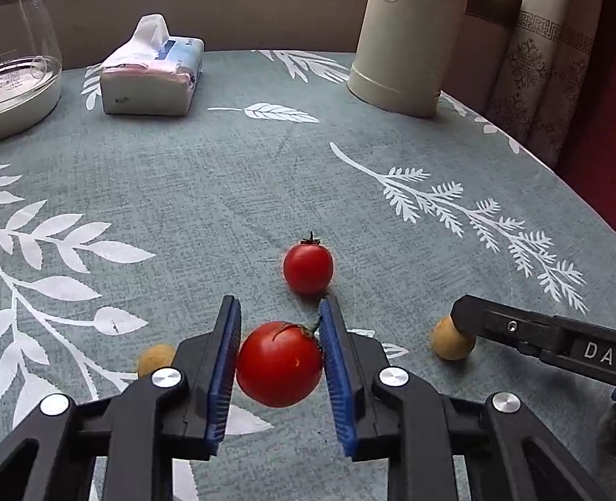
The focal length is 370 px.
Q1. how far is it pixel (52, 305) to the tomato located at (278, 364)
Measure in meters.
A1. 0.151 m

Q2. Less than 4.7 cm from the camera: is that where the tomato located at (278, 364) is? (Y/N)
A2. N

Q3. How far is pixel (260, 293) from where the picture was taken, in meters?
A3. 0.212 m

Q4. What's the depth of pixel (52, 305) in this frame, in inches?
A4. 6.8 in

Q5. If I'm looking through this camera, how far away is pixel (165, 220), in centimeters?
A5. 23.4 cm

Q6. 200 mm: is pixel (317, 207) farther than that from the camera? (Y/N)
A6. Y

